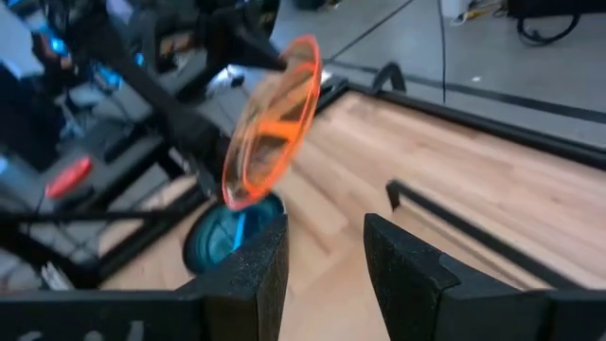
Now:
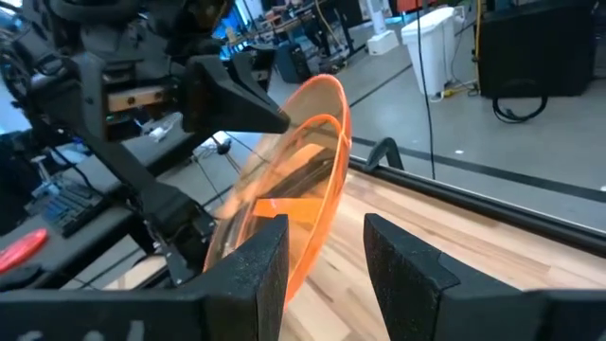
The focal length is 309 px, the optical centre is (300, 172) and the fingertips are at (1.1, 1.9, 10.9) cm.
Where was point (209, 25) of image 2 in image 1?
out of view
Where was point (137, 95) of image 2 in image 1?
[176, 37]
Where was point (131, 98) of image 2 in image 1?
[172, 41]
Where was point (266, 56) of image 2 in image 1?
[271, 2]
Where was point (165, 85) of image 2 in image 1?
[195, 30]
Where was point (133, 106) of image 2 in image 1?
[174, 47]
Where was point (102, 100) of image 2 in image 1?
[156, 45]
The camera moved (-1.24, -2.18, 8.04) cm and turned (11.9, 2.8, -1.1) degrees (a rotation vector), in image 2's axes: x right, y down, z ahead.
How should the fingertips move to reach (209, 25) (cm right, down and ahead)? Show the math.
Match in image 1: out of view, so can't triangulate
Depth ≈ 24.9 cm
Right of the camera ≈ -7.4 cm
Down from the camera ≈ -12.0 cm
From the fingertips = (right, down, depth) − fingertips = (-7.4, -12.0, 24.9) − (1.1, 1.9, 10.9) = (-8.5, -13.9, 14.0) cm
Between the fingers? no
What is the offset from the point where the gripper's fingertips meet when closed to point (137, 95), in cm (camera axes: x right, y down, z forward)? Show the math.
Match in image 1: (176, 37)
Lens distortion: small
Corrected for the turn = (176, 37) rotated by (-11.9, -2.8, 1.1) degrees = (169, 104)
Parallax in x = 169 − 137 = 32 px
Pixels from centre = 169 − 300 = -131 px
Depth = (focal length × move right − pixels from centre × move ahead) ÷ parallax = (309 × (-1.24) − (-131) × 8.04) ÷ 32 = (-383.16 − (-1053.24)) ÷ 32 = 670.08 ÷ 32 = 20.9 cm
Right of the camera ≈ -11.2 cm
Down from the camera ≈ -5.3 cm
From the fingertips = (right, down, depth) − fingertips = (-11.2, -5.3, 20.9) − (1.1, 1.9, 10.9) = (-12.3, -7.2, 10.0) cm
Between the fingers? no
